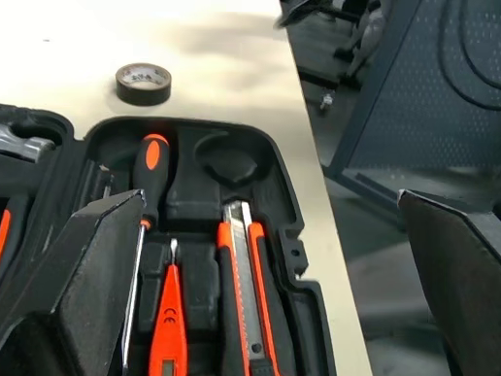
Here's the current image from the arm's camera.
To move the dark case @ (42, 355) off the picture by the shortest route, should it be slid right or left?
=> left
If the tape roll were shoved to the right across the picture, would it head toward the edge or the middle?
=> the middle
